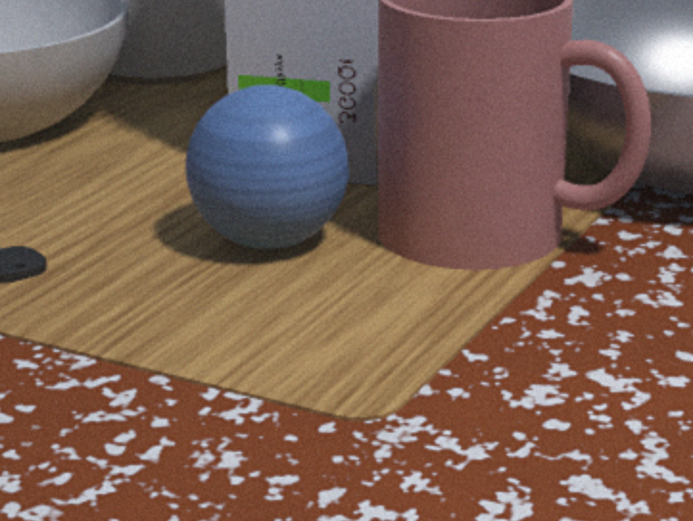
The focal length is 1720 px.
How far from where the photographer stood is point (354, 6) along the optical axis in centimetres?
75.3

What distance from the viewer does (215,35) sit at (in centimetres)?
92.2

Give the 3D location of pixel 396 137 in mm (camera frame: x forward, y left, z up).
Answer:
(692, -20, 49)

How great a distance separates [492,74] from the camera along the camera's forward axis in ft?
2.180

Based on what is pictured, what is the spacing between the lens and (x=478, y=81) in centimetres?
66.6

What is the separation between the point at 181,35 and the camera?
2.981 feet

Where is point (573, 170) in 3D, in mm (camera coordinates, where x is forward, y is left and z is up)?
(802, -106, 42)

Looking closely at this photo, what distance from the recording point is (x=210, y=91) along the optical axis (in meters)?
0.912

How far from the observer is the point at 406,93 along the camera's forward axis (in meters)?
0.680

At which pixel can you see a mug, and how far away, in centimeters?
(486, 118), 67.1 centimeters

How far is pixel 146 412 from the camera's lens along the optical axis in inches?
23.28

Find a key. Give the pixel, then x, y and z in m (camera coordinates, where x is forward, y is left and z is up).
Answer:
(2,260), at (0.698, 0.138, 0.000)
